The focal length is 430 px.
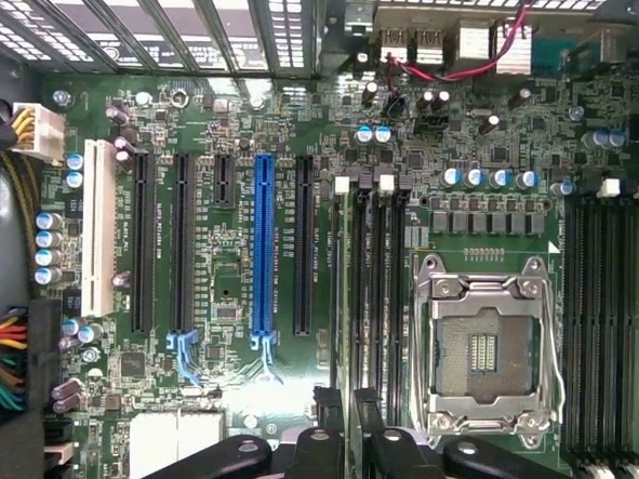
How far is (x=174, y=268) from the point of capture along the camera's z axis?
213mm

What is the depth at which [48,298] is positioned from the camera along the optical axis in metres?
0.21

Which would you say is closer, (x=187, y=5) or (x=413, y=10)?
(x=187, y=5)

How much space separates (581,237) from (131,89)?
0.25m

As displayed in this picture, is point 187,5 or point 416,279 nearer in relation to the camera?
point 187,5

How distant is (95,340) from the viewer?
218 mm

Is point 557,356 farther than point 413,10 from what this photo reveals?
Yes

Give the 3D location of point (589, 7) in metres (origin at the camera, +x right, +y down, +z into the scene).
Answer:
(0.121, -0.104, 0.187)

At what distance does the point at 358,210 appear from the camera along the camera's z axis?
0.725 feet

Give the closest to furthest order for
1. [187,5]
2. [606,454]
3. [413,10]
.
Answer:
1. [187,5]
2. [413,10]
3. [606,454]

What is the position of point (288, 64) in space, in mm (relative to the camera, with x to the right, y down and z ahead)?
(-15, -85, 207)

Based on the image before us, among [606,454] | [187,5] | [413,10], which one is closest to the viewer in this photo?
[187,5]

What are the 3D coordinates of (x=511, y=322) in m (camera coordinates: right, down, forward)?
(0.102, 0.044, 0.222)

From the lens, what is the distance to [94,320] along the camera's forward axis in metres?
0.22

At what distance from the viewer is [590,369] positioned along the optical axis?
222 mm

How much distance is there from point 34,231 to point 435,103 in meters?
0.21

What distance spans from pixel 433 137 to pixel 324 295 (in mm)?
101

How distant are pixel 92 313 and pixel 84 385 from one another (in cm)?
4.4

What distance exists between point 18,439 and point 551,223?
0.896ft

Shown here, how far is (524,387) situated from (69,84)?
28.7cm

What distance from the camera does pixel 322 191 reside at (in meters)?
0.22

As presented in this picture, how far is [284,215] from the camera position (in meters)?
0.22

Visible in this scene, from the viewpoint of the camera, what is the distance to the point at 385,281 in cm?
22.2
